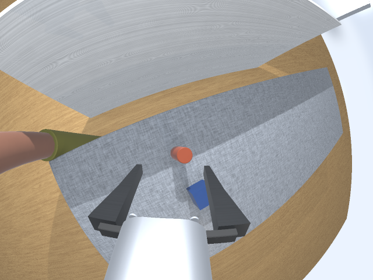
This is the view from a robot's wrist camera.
What depth would a depth sensor at the camera report for the block located at (199, 194)?
[A] 16 inches
[B] 8 inches
[A] 16 inches
What depth does the camera see the spot at pixel (298, 115) at?
[A] 72 inches
[B] 50 inches
[C] 24 inches
[D] 35 inches
[C] 24 inches
Checking: how far is the cylinder located at (181, 154) from my camera right now?
[A] 28 inches
[B] 55 inches
[C] 14 inches
[D] 108 inches
[C] 14 inches
Please compute the straight-line distance between the spot at pixel (298, 115) and the cylinder located at (181, 154).
[A] 81 inches
[B] 13 inches
[C] 44 inches
[D] 24 inches
[D] 24 inches
does the spot at pixel (244, 201) sit closer to the lens than the spot at pixel (267, 251) does
[A] Yes
[B] No
[A] Yes
Range to the spot at pixel (103, 242)?
[A] 10 inches
[B] 29 inches
[C] 15 inches
[D] 21 inches
[C] 15 inches
